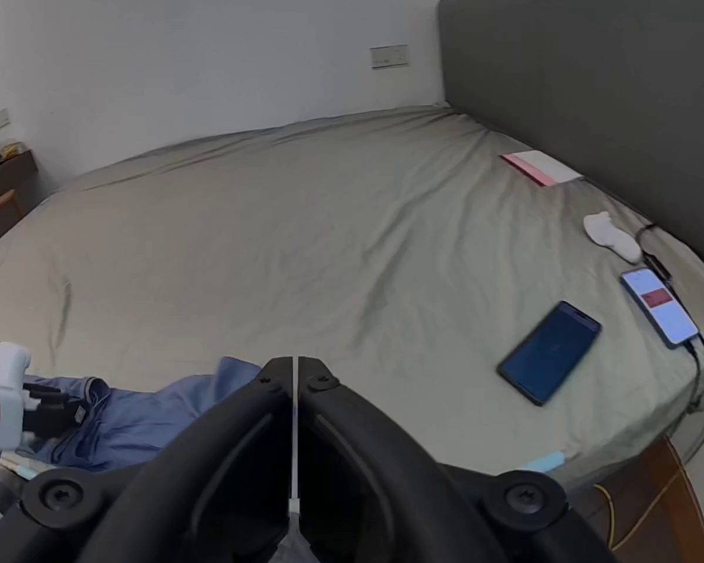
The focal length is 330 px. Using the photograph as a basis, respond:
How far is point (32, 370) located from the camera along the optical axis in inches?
14.65

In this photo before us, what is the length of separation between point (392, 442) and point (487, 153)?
978mm

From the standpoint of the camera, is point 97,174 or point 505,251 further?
point 97,174

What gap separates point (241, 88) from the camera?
1.235 m

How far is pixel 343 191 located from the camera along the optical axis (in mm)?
770

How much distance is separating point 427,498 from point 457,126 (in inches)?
49.92

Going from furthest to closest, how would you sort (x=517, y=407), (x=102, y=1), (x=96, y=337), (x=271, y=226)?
(x=102, y=1) > (x=271, y=226) > (x=96, y=337) > (x=517, y=407)

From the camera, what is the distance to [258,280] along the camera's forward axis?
0.542m

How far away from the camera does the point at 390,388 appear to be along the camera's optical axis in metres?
0.379

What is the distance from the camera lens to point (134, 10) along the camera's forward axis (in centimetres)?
88.4

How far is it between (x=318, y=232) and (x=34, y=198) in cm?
194.9

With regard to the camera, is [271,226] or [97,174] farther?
[97,174]

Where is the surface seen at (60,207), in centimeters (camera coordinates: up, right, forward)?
(24.6, -114.6, 94.8)

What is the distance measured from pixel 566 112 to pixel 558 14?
249 millimetres

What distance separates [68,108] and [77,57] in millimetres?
278

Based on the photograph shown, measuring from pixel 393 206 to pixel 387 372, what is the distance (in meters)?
0.397

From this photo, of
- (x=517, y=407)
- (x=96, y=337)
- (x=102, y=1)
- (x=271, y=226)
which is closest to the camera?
(x=517, y=407)

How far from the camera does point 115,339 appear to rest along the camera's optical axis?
0.441 m

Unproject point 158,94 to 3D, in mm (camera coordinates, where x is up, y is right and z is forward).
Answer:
(833, -869, 1166)

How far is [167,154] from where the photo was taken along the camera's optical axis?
122.2 centimetres

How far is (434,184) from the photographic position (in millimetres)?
751

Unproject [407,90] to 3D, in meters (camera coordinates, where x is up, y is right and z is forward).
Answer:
(0.866, 0.285, 1.362)

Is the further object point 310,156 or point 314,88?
point 314,88
